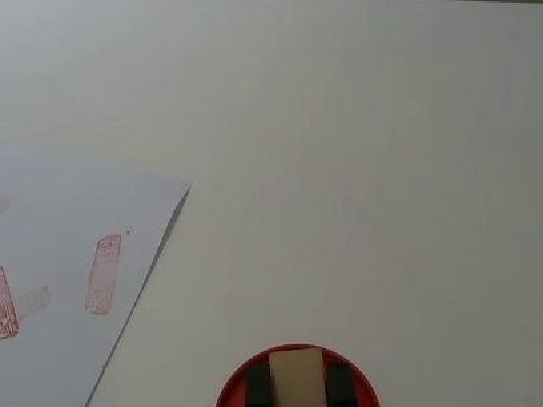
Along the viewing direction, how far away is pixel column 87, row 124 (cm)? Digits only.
31.4
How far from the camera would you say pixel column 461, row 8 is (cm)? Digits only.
35.2
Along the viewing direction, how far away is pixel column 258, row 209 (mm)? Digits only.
267
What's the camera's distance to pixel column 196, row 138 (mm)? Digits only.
300
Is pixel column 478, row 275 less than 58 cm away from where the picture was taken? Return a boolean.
true
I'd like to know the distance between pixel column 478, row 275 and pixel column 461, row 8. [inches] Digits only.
7.9
